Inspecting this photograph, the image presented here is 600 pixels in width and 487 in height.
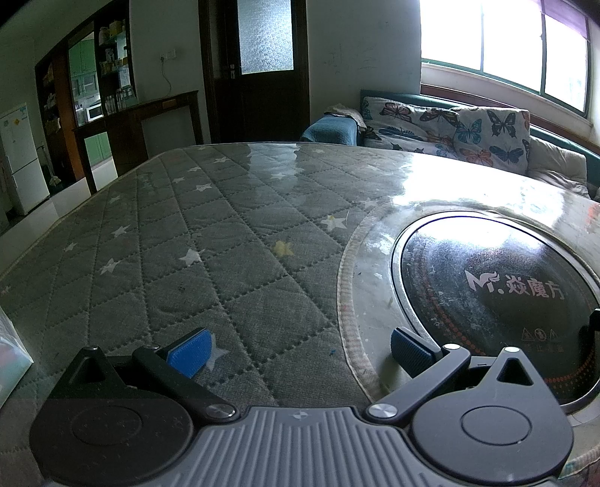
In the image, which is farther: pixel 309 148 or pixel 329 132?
pixel 329 132

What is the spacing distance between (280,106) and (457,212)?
2.08 meters

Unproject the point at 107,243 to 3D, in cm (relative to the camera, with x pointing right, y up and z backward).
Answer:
(-21.1, 2.1, -24.9)

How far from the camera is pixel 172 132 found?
2.10 metres

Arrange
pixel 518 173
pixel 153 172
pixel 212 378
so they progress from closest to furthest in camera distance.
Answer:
pixel 212 378 → pixel 153 172 → pixel 518 173

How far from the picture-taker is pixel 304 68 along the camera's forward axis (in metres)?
1.60

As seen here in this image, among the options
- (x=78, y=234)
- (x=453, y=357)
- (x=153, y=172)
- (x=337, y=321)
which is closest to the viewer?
(x=453, y=357)

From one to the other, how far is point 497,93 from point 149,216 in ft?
8.79

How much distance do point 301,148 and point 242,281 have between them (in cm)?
35.1

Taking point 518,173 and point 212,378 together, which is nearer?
point 212,378

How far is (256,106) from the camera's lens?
79.59 inches

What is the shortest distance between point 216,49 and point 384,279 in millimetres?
2447

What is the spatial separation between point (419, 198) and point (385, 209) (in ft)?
0.20

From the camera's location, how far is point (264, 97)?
6.412 feet

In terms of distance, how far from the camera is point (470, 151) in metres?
1.35

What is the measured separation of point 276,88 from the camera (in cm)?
187.5

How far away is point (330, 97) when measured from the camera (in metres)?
1.68

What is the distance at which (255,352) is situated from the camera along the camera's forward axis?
0.495 feet

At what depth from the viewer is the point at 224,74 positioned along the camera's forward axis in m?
1.92

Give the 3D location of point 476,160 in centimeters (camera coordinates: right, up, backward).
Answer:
(104.1, 61.1, -134.3)

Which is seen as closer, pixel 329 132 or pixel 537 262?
pixel 537 262

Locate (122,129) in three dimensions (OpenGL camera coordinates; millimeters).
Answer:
(-1809, 1340, -2134)

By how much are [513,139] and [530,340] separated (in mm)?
1808
